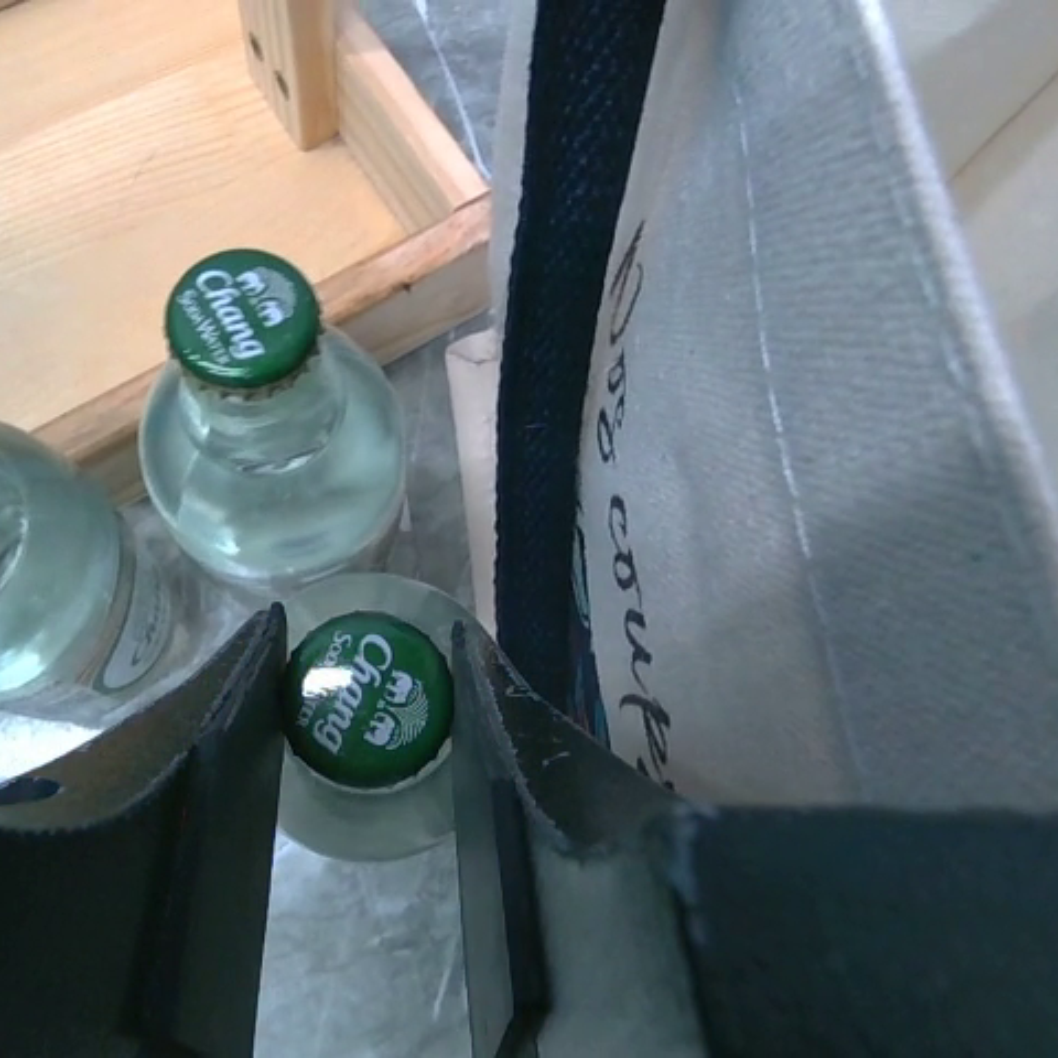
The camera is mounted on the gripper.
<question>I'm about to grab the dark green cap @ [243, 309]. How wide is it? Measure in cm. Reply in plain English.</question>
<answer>In reality, the dark green cap @ [243, 309] is 2.6 cm wide.</answer>
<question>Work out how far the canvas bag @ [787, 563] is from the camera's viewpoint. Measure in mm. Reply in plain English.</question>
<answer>The camera sees the canvas bag @ [787, 563] at a depth of 91 mm.</answer>
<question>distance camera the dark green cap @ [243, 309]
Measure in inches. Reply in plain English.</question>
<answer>Looking through the camera, the dark green cap @ [243, 309] is about 5.8 in away.</answer>
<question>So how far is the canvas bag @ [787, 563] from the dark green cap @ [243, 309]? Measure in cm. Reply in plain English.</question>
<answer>From the canvas bag @ [787, 563] to the dark green cap @ [243, 309] it is 9.8 cm.</answer>
